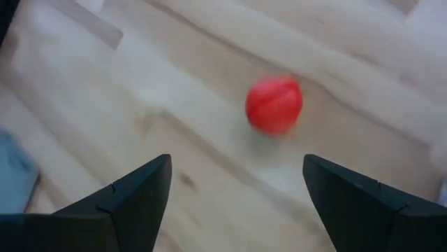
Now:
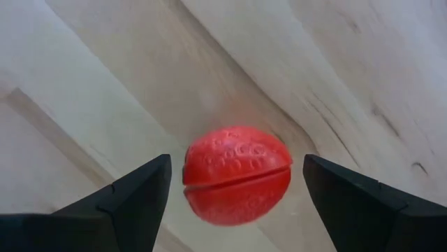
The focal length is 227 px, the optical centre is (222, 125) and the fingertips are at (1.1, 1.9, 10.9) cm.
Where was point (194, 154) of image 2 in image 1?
[250, 95]
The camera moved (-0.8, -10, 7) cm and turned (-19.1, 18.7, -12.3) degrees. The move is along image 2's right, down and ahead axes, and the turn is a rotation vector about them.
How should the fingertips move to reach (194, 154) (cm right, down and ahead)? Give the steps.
Same point in image 1: (250, 95)
Lens distortion: small
With the camera's turn undone = (250, 95) rotated by (19.1, -18.7, 12.3) degrees = (189, 10)
Parallax in y = 10 - 154 = -144 px
Pixels from centre = 10 - 125 = -115 px
Depth = (focal length · move down - pixels from centre · move ahead) / parallax = (227 · (-10) - (-115) · 7) / (-144) = (-2270 - (-805)) / (-144) = -1465 / (-144) = 10.2 cm
Right of the camera = (x - centre x) · depth / focal length = (194 - 222) · 10.2 / 227 = -1.3 cm
Down from the camera = (y - centre y) · depth / focal length = (154 - 125) · 10.2 / 227 = 1.3 cm
From the fingertips = (right, down, depth) - fingertips = (-1.3, 1.3, 10.2) - (1.1, 1.9, 10.9) = (-2.4, -0.6, -0.7) cm
Between the fingers? maybe
